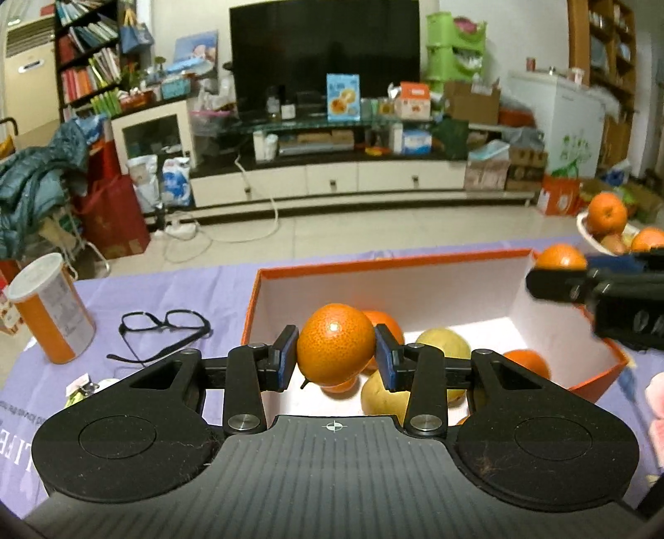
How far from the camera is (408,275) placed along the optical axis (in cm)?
29.0

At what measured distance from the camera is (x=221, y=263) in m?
1.22

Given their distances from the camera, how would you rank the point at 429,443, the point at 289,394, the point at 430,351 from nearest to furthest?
the point at 429,443 → the point at 430,351 → the point at 289,394

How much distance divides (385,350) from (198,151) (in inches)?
64.05

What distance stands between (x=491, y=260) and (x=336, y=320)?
0.22 metres

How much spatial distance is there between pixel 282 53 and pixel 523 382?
173.3 centimetres

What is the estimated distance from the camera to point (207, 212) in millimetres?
1425

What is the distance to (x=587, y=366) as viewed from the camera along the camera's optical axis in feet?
0.64

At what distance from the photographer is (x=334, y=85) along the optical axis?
130.3cm

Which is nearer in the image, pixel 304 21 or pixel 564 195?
pixel 304 21

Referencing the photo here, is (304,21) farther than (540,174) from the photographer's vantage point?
No

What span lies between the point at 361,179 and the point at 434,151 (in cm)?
40.6

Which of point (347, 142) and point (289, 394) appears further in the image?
point (347, 142)

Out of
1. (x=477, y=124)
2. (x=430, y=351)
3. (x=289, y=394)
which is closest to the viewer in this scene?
(x=430, y=351)

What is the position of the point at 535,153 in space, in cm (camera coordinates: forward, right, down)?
(140.0, 108.9, -59.0)

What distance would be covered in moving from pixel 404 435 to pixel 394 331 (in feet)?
0.75

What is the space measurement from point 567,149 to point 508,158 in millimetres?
485

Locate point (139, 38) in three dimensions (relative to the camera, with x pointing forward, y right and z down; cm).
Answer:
(119.0, -119.0, -131.4)

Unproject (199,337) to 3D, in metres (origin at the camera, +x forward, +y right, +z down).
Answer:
(0.329, -0.164, 0.092)

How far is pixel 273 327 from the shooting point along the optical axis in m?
0.31

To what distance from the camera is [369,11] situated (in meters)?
1.23

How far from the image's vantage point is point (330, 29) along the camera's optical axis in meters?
1.29

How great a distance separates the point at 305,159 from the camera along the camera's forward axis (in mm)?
1396
